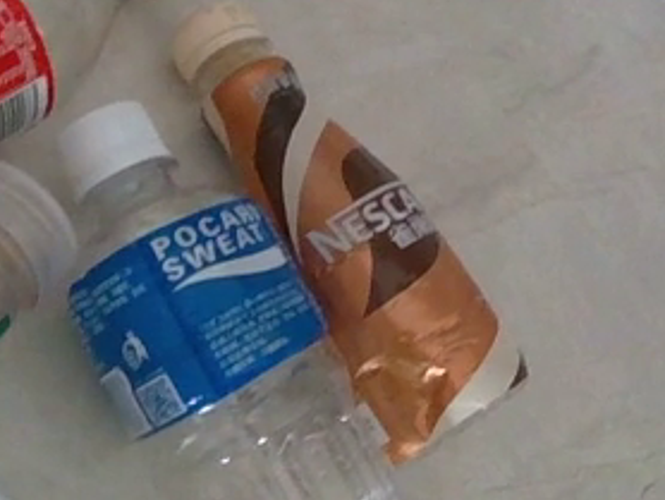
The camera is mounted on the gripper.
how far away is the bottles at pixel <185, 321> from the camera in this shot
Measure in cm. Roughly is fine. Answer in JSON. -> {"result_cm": 24}
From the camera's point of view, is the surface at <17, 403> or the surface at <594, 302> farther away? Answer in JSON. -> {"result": "surface at <594, 302>"}
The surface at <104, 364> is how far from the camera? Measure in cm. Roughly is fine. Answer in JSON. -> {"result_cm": 26}
